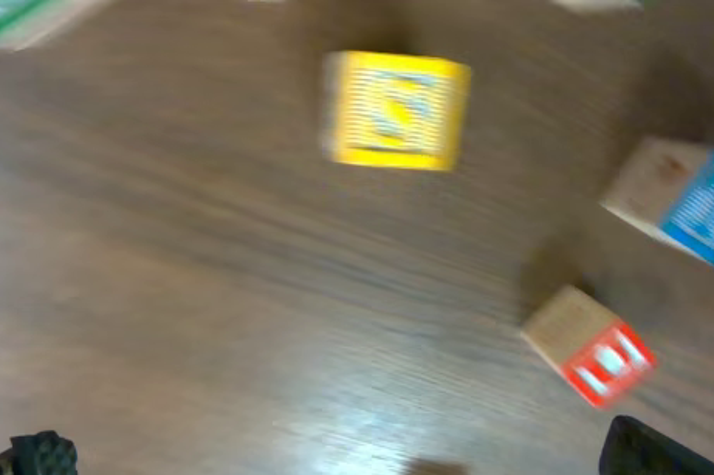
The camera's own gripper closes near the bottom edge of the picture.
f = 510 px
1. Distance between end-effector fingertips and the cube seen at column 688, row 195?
approximately 155 mm
